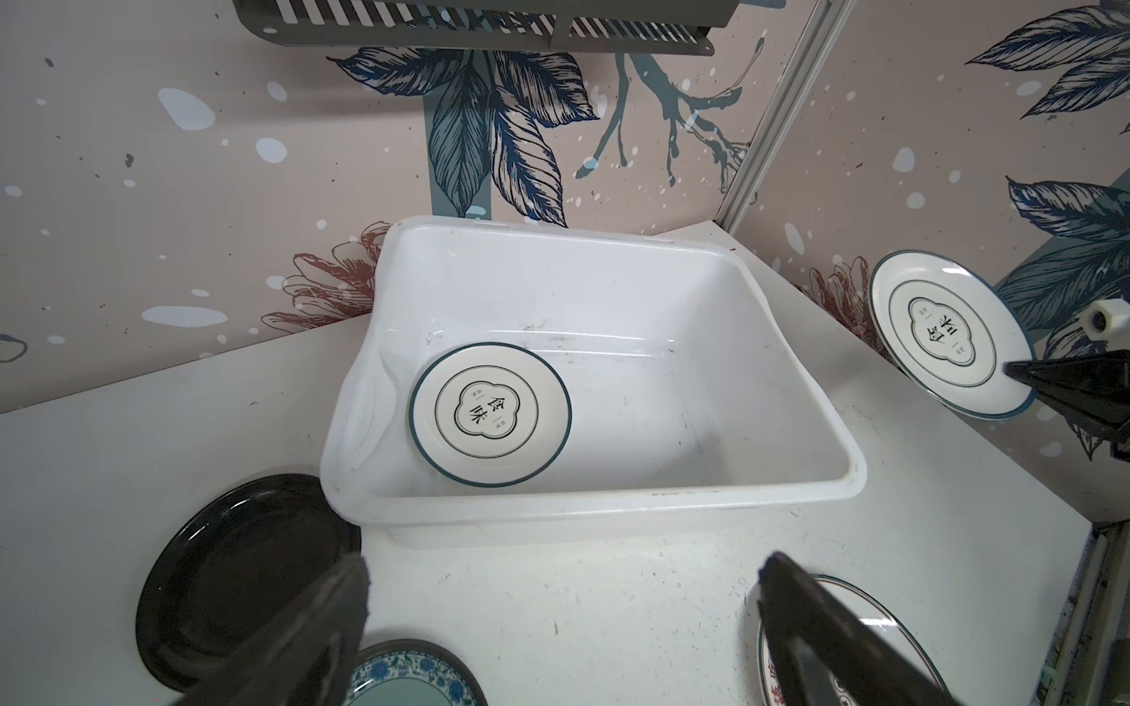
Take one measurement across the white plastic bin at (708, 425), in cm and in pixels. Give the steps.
Physical span: about 41.7 cm
Opposite edges: (345, 380), (813, 380)
Span in pixels = 813 - 345 = 468 px
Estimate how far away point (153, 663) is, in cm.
27.6
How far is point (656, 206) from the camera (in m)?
0.761
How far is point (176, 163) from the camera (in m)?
0.349
